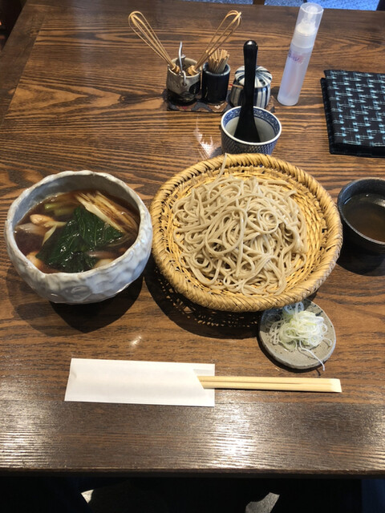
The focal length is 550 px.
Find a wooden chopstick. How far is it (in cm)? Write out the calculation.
Location: (270, 382)
Opposite edges: (200, 381), (339, 385)
Apparent span = √((339 − 200)² + (385 − 381)²) = 139 px
Real span ≈ 16.8 cm
Depth = focal length × real span / apparent span = 550 × 16.8 / 139 = 66.5 cm
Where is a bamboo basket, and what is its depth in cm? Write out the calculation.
Location: (304, 199)
Opposite edges: (153, 231), (341, 234)
Apparent span = √((341 − 153)² + (234 − 231)²) = 188 px
Real span ≈ 25.3 cm
Depth = focal length × real span / apparent span = 550 × 25.3 / 188 = 74.0 cm
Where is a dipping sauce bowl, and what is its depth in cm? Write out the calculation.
Location: (87, 279)
Opposite edges: (30, 187), (122, 288)
Apparent span = √((122 − 30)² + (288 − 187)²) = 137 px
Real span ≈ 16.0 cm
Depth = focal length × real span / apparent span = 550 × 16.0 / 137 = 64.2 cm
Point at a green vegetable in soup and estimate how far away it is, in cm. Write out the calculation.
Location: (77, 242)
Opposite edges: (45, 263), (107, 223)
Apparent span = √((107 − 45)² + (263 − 223)²) = 74 px
Real span ≈ 9.1 cm
Depth = focal length × real span / apparent span = 550 × 9.1 / 74 = 67.6 cm
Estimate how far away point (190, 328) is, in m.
0.709
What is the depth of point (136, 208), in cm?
69.0
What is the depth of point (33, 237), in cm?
67.1
